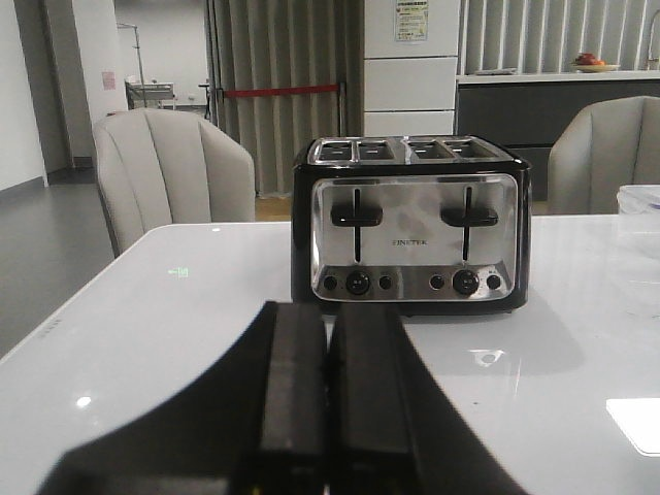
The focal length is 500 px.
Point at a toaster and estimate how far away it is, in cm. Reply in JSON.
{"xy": [410, 222], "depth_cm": 53.5}
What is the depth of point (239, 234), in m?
0.878
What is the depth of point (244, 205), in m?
1.694
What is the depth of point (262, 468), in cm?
6.9
